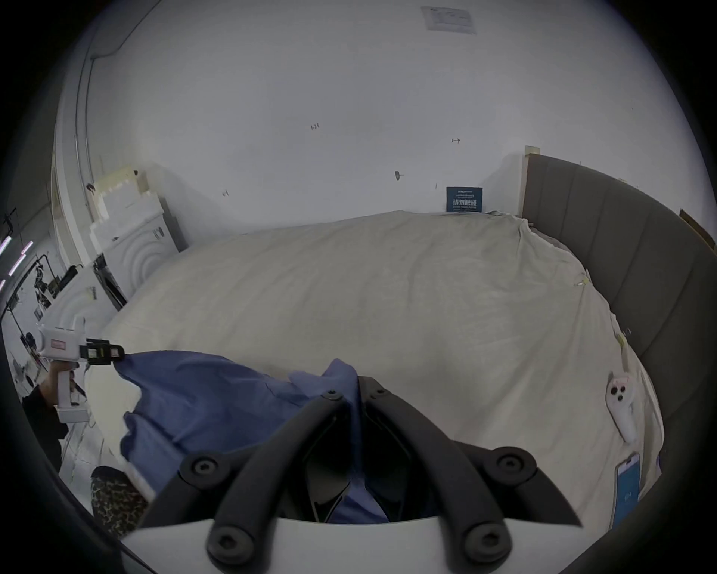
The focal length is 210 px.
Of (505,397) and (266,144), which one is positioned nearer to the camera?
(505,397)

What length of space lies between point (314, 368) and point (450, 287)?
0.33m

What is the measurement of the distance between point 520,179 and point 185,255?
186.8 centimetres

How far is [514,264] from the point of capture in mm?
466

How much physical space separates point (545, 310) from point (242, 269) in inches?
35.23

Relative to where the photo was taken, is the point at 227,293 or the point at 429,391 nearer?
the point at 429,391

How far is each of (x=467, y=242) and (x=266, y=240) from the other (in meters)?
0.82

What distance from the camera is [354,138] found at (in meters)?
0.79

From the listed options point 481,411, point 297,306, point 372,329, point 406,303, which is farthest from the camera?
point 297,306

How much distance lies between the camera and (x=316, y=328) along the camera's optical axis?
0.42 m

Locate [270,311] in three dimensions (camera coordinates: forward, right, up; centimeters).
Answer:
(48.4, -21.5, -5.8)

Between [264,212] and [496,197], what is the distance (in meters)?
1.21

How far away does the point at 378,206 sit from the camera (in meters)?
0.96

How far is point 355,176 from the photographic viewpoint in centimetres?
89.5

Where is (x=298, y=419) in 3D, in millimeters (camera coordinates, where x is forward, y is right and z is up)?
(67, -22, -49)

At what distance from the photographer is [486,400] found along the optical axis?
0.25 meters

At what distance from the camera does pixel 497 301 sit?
38.6cm

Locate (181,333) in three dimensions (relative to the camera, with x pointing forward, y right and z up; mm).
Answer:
(457, -505, -131)

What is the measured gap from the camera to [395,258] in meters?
0.59

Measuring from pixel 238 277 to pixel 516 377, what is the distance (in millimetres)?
786

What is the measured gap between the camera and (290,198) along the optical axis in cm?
100.2

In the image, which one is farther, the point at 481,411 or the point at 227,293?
the point at 227,293

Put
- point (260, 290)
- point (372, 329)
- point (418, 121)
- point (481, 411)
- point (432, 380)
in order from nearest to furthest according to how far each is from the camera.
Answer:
point (481, 411)
point (432, 380)
point (372, 329)
point (260, 290)
point (418, 121)
